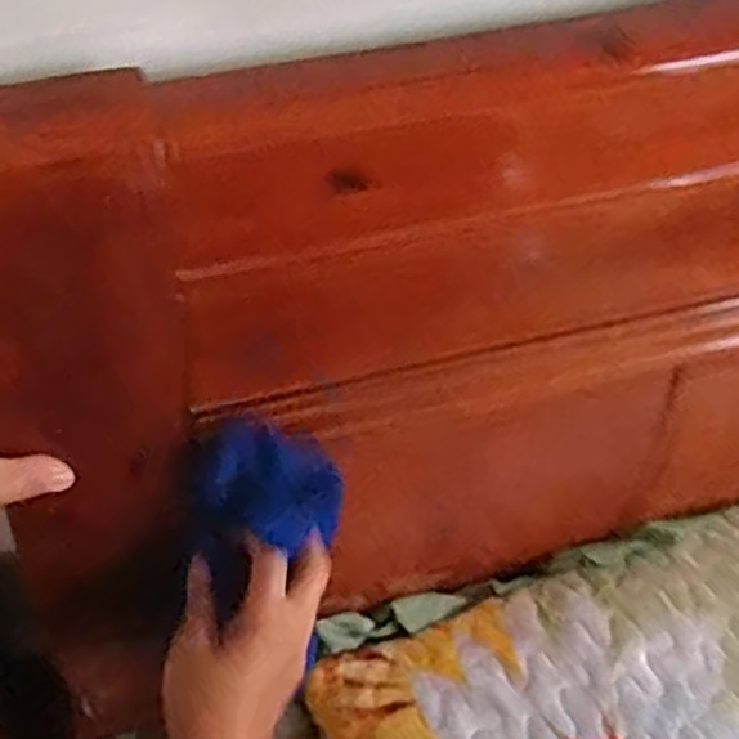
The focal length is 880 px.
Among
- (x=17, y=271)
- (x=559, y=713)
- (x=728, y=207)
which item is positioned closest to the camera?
(x=17, y=271)

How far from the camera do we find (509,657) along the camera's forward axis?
0.676 metres

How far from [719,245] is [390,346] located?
0.197 m

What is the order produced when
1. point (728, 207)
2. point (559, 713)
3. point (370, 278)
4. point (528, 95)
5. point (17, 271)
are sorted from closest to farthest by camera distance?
point (17, 271) < point (528, 95) < point (370, 278) < point (728, 207) < point (559, 713)

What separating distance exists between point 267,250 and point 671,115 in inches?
8.25

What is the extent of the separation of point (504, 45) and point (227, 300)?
0.179 meters

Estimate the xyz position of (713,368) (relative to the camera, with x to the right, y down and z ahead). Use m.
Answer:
(0.260, -0.007, 0.731)

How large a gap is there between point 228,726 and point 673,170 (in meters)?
0.356

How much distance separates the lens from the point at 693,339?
1.874 feet

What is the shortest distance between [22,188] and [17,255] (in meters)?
0.035

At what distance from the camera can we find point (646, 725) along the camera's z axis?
0.646 metres

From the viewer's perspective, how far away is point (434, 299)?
47.9 cm

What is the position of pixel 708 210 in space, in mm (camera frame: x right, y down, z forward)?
(182, -90, 503)

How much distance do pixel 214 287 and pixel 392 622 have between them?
362 mm

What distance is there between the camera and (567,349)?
21.34 inches

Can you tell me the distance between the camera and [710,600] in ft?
2.235

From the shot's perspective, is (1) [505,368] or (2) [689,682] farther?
(2) [689,682]

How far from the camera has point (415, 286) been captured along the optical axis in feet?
1.534

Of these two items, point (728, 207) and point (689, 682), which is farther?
point (689, 682)

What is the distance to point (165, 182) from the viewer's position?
0.365m

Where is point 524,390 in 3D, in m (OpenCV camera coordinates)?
(0.090, 0.009, 0.556)

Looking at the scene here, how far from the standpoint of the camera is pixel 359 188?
1.327 ft

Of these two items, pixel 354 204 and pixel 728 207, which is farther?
pixel 728 207
